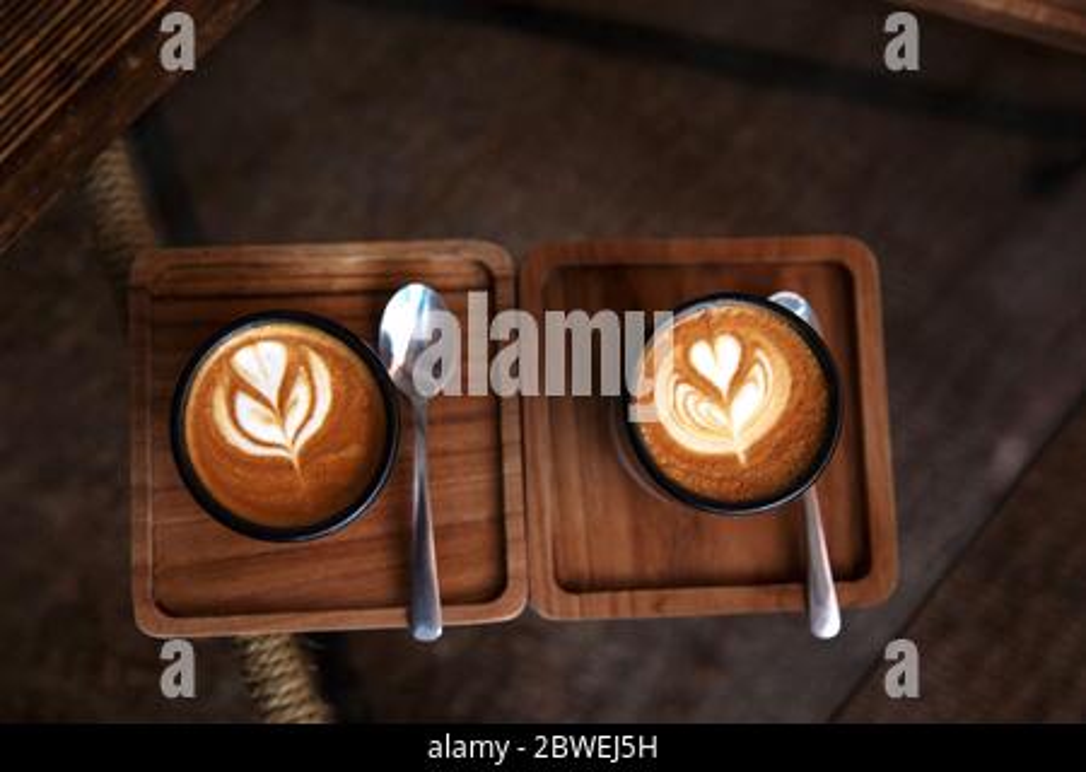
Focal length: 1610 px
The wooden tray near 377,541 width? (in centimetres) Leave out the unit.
16.0

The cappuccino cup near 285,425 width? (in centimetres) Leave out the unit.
8.4

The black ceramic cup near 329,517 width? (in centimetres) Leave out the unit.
8.2

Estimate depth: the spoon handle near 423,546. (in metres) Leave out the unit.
0.606

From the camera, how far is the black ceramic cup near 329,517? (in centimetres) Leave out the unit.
57.8

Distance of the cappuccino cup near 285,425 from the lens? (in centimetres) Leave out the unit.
58.9

